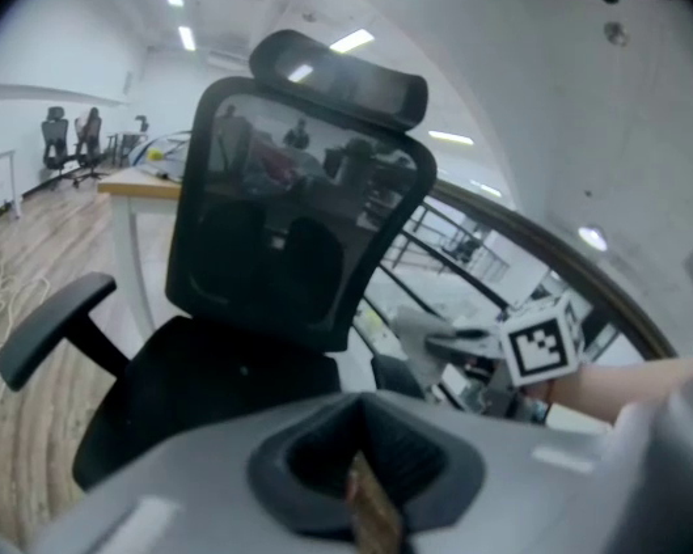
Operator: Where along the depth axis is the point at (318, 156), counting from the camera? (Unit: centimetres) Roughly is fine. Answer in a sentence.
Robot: The camera sees the point at (318, 156) at a depth of 35 cm.
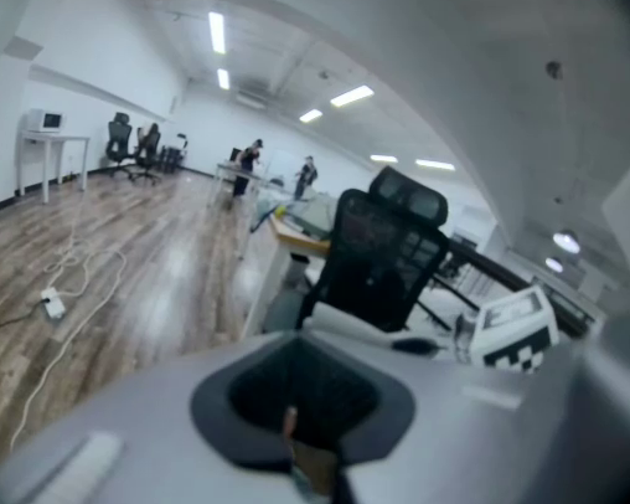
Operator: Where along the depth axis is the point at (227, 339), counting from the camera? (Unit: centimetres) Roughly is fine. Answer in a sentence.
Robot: The camera sees the point at (227, 339) at a depth of 96 cm.
